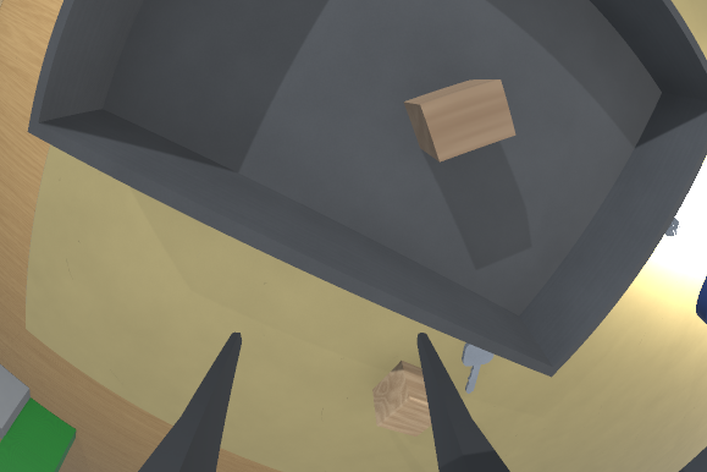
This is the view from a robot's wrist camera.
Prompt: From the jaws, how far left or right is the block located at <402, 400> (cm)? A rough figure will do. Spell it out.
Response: right: four centimetres

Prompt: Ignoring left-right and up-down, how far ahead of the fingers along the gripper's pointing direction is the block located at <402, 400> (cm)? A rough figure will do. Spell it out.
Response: four centimetres

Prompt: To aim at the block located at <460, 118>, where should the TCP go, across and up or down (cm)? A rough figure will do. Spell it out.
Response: right: five centimetres, up: seven centimetres

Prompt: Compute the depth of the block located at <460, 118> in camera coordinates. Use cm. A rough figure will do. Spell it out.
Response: twelve centimetres

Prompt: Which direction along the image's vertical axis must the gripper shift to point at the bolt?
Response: up

